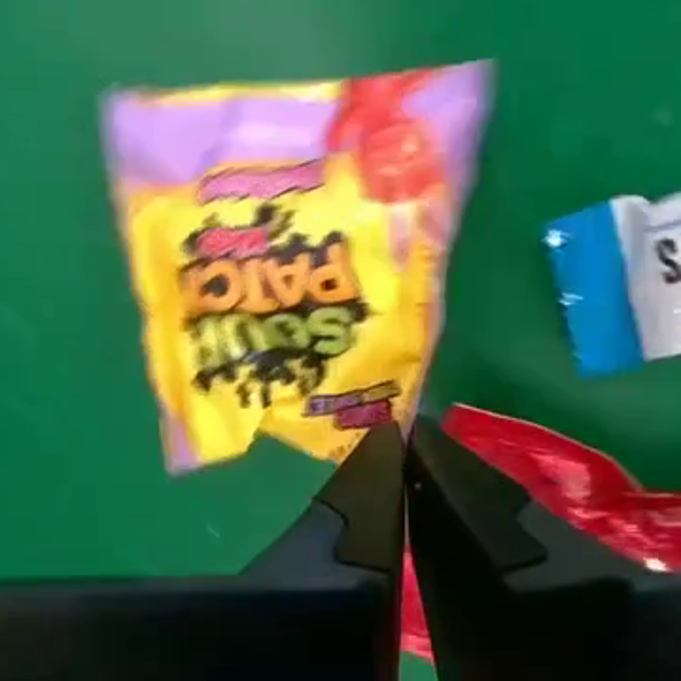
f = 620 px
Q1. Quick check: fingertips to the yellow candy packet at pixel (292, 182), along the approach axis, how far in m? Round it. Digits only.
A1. 0.02

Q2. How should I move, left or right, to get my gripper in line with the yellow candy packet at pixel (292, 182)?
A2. left

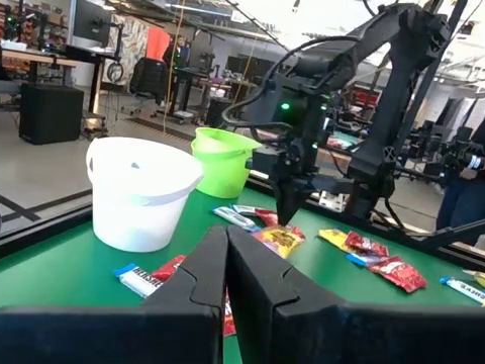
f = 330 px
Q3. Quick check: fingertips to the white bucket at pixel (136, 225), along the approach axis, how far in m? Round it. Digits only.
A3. 0.27

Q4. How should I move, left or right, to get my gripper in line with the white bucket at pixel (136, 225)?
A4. left

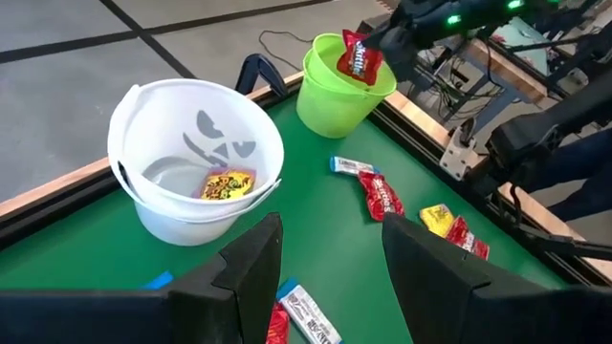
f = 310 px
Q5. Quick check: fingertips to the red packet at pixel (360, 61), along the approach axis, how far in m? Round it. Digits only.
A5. 0.39

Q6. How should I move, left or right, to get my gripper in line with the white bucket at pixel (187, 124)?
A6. left

